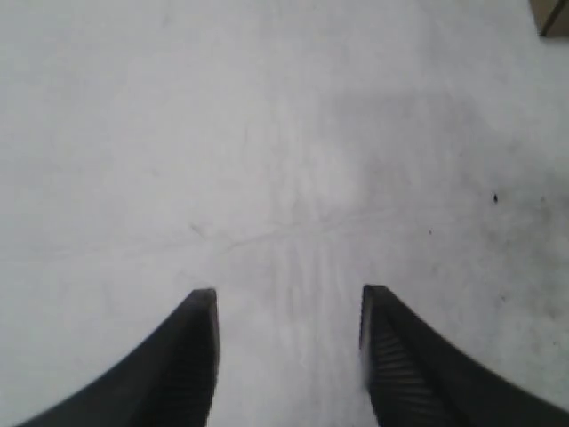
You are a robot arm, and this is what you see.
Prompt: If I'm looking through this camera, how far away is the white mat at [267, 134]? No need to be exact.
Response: 255 mm

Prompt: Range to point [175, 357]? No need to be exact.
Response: 81 mm

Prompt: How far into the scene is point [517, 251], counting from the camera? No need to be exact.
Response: 220 mm

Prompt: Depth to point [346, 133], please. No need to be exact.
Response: 249 mm

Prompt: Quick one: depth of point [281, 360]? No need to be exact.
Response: 220 mm

